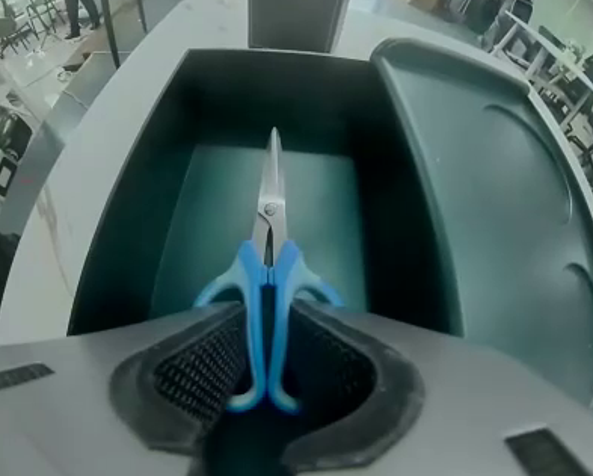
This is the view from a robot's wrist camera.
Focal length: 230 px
**In terms of distance to the camera, which is greater: point <279, 3> or point <368, 32>?
A) point <368, 32> B) point <279, 3>**
A

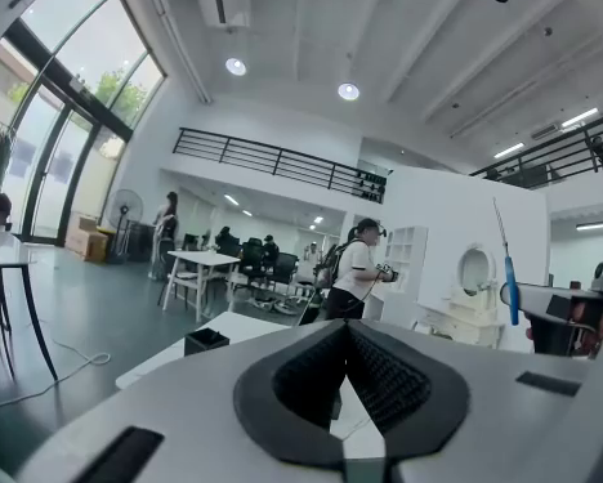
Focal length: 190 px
**In terms of distance to the camera, which is greater: point <309, 148> or point <392, 250>?
A) point <309, 148> B) point <392, 250>**
A

